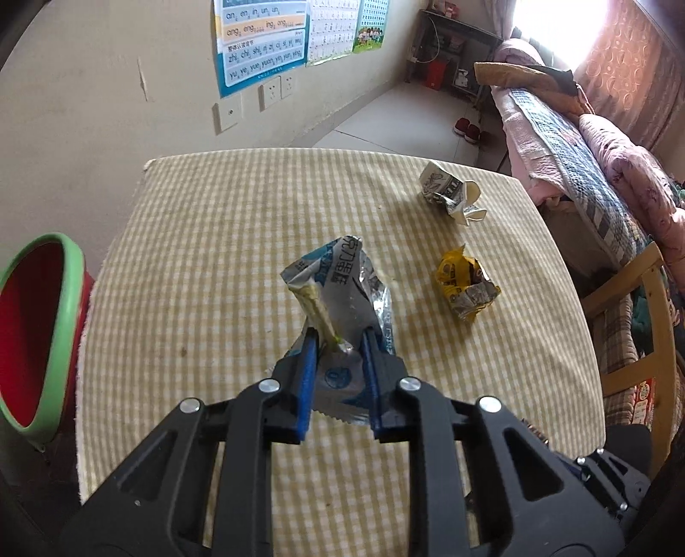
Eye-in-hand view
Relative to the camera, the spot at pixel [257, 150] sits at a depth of 29 cm.
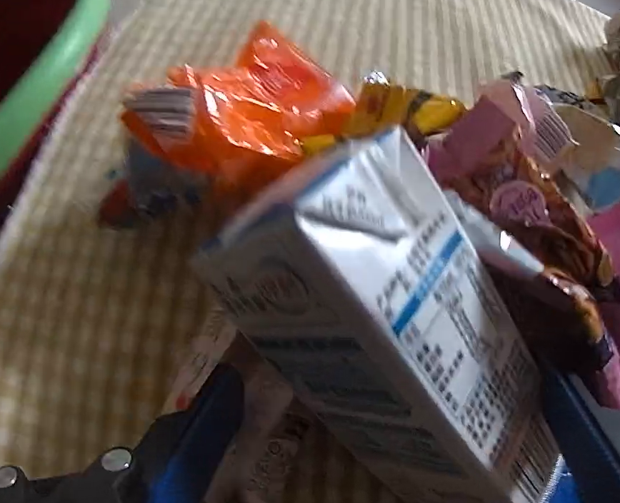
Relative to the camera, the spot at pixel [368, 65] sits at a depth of 23 cm.
